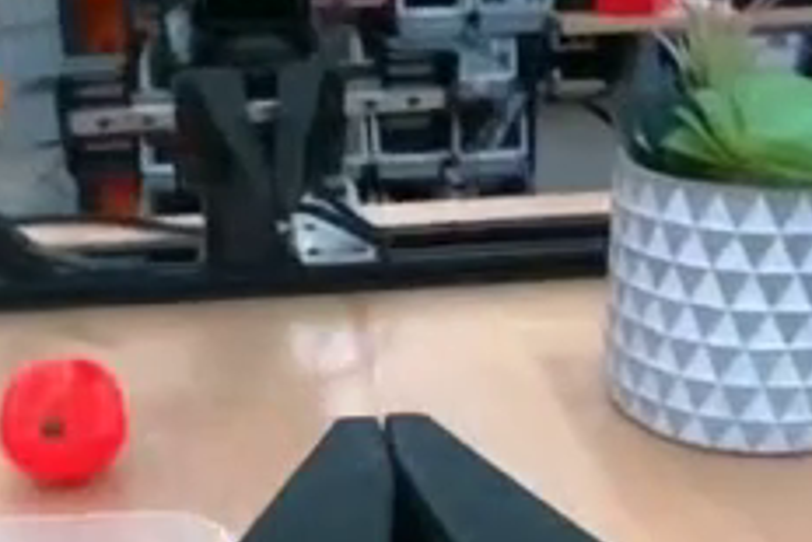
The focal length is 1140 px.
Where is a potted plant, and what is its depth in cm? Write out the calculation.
Position in the image: (764, 169)
Edge pixels: (723, 450), (780, 69)
Apparent size = √((780 − 723)² + (450 − 69)²) = 385 px
Physical size ≈ 16.9 cm
Distance = focal length × physical size / apparent size = 1140 × 16.9 / 385 = 50.0 cm
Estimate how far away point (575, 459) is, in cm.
51.2
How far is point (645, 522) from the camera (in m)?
0.464
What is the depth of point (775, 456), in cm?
50.6
